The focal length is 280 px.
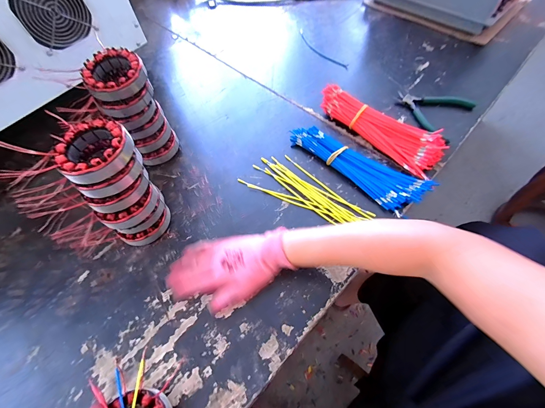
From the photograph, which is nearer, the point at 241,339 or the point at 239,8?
the point at 241,339

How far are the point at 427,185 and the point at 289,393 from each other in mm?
707

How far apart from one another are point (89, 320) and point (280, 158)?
405 millimetres

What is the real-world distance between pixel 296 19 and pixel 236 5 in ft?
0.663

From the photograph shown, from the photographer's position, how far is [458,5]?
658 mm

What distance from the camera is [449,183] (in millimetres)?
1050

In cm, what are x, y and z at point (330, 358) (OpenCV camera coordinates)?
(17.8, 47.1, 84.3)

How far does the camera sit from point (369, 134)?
0.519 metres

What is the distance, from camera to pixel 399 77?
2.044ft

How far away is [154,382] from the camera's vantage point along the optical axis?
36.1cm

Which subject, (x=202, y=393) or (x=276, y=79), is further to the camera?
(x=276, y=79)

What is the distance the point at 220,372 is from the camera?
1.186ft

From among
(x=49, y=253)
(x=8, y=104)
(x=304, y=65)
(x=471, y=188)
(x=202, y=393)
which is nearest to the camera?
(x=202, y=393)

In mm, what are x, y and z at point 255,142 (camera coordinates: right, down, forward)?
(-34, -123, 557)

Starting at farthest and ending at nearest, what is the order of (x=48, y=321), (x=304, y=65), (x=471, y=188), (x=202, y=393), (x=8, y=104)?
(x=471, y=188) → (x=304, y=65) → (x=8, y=104) → (x=48, y=321) → (x=202, y=393)

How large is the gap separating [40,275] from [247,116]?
0.467 m

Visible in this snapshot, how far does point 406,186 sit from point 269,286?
282mm

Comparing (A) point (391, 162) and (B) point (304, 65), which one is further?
(B) point (304, 65)

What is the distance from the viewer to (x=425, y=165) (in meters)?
0.482

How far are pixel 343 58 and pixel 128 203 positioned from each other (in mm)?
584

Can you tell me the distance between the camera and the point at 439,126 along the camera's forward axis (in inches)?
21.07

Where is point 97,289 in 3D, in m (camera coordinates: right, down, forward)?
(-0.273, 0.134, 0.433)

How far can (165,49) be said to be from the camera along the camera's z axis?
73.0 centimetres
